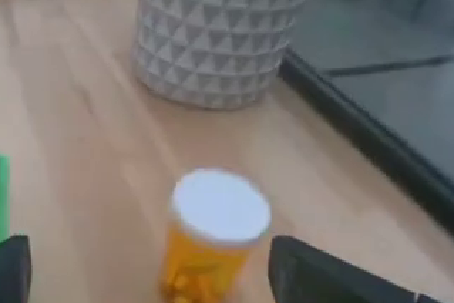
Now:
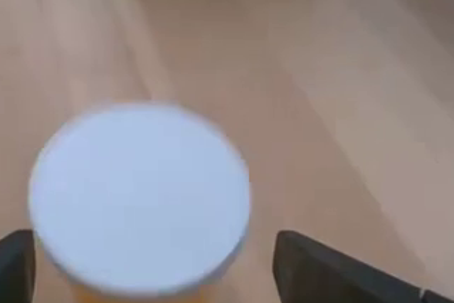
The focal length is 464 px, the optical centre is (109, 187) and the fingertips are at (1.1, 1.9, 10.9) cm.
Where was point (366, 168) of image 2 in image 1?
[297, 220]
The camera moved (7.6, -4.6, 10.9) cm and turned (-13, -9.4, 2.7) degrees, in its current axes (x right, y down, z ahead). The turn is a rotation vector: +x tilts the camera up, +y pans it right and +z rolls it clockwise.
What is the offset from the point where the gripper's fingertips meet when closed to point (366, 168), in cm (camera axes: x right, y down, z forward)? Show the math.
Same point in image 1: (297, 220)
Lens distortion: small
With the camera's turn undone = (297, 220) rotated by (13, 9.4, -2.7) degrees = (395, 100)
Disparity in y = 100 - 168 = -68 px
Pixels from centre = 100 - 187 = -87 px
Depth = (focal length * move down - pixels from centre * move ahead) / disparity = (464 * (-4.6) - (-87) * 10.9) / (-68) = (-2134.4 - (-948.3)) / (-68) = -1186.1 / (-68) = 17.4 cm
Right of the camera = (x - centre x) * depth / focal length = (366 - 109) * 17.4 / 464 = 9.6 cm
Down from the camera = (y - centre y) * depth / focal length = (168 - 187) * 17.4 / 464 = -0.7 cm
Offset = (right, down, depth) - fingertips = (9.6, -0.7, 17.4) - (1.1, 1.9, 10.9) = (8.5, -2.6, 6.5) cm
Between the fingers? no
